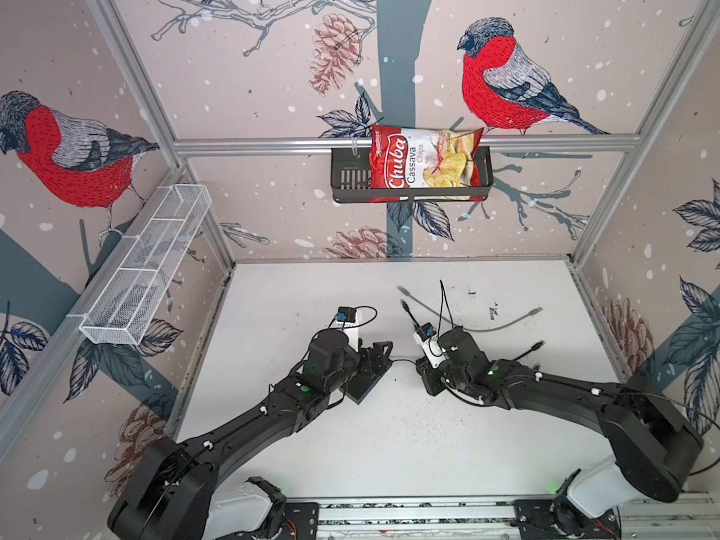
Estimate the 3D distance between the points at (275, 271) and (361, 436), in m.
0.64
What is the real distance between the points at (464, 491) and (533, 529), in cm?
14.4
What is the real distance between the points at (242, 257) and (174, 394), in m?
0.50
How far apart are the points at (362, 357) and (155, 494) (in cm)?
39.7
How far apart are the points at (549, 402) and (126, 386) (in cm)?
85.0
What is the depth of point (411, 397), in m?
0.93
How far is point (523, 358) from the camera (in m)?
1.00
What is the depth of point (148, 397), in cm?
87.3
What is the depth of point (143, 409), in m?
0.85
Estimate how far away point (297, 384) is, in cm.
63.5
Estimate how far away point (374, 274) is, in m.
1.30
